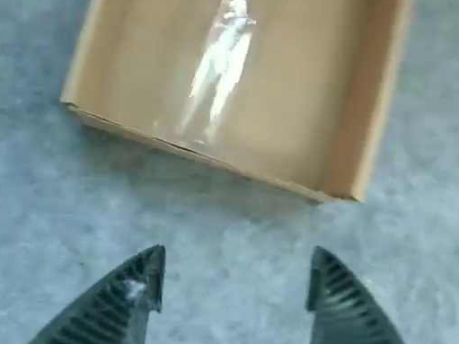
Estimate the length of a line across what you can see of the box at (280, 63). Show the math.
Actual size ≈ 15.7 cm
Edge pixels: (86, 16), (393, 91)
Apparent size = sqrt((393 - 86)^2 + (91 - 16)^2) = 316 px
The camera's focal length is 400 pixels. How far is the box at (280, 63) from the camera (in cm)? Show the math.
Depth = focal length * actual size / apparent size = 400 * 15.7 / 316 = 19.9 cm
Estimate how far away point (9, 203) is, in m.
0.226
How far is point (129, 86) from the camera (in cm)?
23.7
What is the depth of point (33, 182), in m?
0.228
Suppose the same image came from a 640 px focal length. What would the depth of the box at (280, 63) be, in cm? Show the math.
Depth = focal length * actual size / apparent size = 640 * 15.7 / 316 = 31.8 cm
